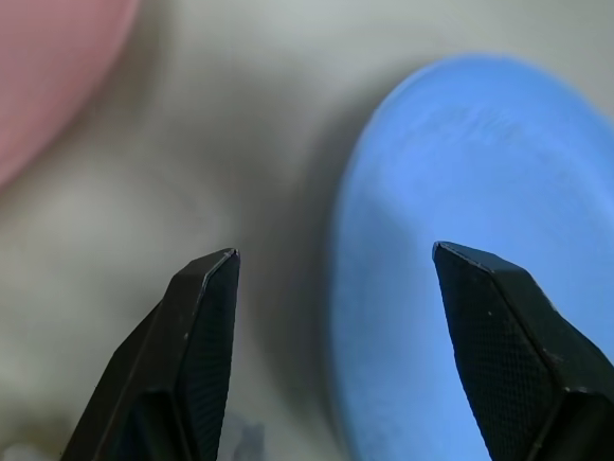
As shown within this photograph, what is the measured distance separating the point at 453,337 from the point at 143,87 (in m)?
0.11

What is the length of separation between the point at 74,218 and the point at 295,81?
0.286 feet

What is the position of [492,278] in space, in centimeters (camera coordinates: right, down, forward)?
(3.4, 0.9, 7.7)

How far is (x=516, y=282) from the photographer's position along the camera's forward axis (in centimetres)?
7.5

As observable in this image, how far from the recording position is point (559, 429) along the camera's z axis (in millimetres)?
61

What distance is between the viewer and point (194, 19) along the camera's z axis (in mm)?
133

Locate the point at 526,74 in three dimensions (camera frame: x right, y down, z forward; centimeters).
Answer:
(9.6, -6.8, 18.4)

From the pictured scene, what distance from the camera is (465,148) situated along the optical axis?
0.18 metres

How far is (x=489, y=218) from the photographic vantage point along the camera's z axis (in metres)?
0.18

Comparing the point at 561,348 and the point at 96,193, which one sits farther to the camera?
the point at 96,193

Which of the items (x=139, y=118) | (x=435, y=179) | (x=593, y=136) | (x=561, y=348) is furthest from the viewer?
(x=593, y=136)

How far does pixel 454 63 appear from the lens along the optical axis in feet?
0.54

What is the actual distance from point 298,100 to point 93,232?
0.266ft

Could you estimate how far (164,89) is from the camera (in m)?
0.12

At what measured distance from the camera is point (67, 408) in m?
0.09

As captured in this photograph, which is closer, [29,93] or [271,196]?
[29,93]

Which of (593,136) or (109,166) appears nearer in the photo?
(109,166)

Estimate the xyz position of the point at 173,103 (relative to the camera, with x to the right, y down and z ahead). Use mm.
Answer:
(-40, -38, 123)

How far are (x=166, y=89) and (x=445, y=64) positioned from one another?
0.344 feet

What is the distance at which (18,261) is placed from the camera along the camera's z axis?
0.10 meters

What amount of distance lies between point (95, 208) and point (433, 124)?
0.12m

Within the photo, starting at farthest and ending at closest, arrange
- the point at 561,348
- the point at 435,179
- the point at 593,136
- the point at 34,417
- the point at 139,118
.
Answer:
the point at 593,136
the point at 435,179
the point at 139,118
the point at 34,417
the point at 561,348

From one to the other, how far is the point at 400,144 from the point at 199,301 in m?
0.11
